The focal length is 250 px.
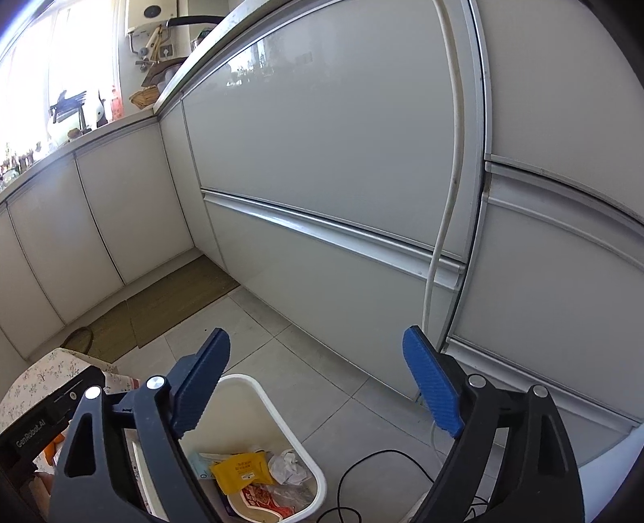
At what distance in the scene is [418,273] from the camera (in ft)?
0.906

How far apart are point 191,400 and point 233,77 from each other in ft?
1.555

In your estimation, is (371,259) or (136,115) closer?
(371,259)

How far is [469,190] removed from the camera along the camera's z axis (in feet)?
0.629

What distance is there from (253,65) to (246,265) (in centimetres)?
51.1

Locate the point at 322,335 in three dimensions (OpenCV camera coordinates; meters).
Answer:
(0.002, 0.163, 0.538)

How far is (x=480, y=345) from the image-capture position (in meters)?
0.251

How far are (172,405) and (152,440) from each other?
0.019 m

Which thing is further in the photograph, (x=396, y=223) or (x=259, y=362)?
(x=259, y=362)

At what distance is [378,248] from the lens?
30.9 cm

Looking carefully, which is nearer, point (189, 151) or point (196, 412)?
point (196, 412)

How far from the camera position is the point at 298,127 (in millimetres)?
301

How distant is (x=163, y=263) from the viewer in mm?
998

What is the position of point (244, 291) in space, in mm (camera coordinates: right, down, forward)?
(-292, 113, 901)

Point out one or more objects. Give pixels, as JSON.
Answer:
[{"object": "bin", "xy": [277, 411]}, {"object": "white cable", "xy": [443, 225]}]

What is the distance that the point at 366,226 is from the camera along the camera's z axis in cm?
30.6

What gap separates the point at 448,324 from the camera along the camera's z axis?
275 mm

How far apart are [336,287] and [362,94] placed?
29.3 cm
